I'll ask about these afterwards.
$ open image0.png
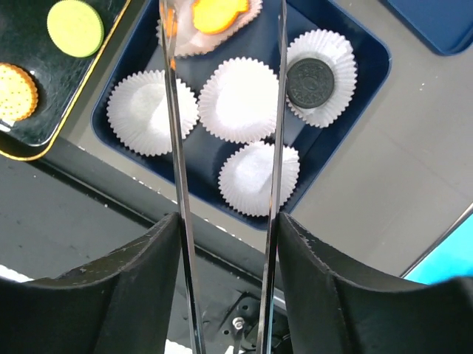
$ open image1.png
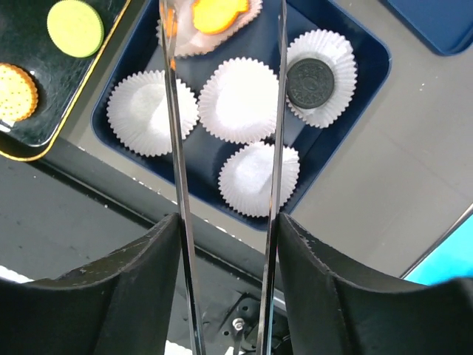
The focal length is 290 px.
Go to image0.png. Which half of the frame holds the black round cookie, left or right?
right
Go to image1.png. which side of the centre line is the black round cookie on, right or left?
right
